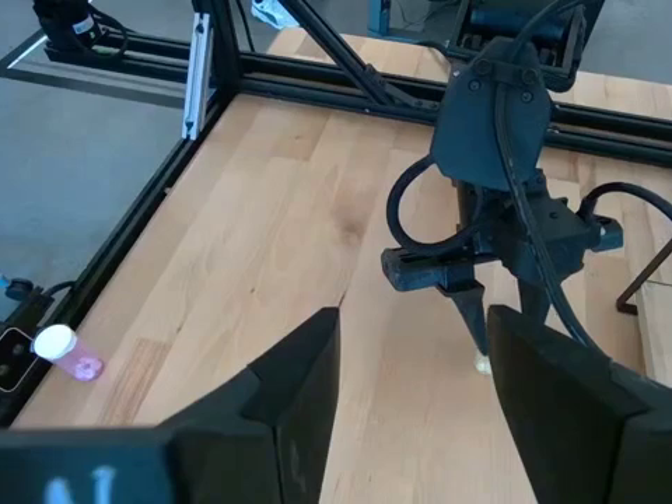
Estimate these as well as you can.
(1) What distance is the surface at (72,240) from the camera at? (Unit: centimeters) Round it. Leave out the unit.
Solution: 151
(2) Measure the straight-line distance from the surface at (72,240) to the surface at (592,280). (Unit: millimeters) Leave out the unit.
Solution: 1536
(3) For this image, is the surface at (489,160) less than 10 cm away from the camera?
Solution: No
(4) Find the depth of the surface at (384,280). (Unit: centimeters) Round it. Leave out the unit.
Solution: 46
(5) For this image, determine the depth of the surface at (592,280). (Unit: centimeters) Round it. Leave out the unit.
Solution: 45
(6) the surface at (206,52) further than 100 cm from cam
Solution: No
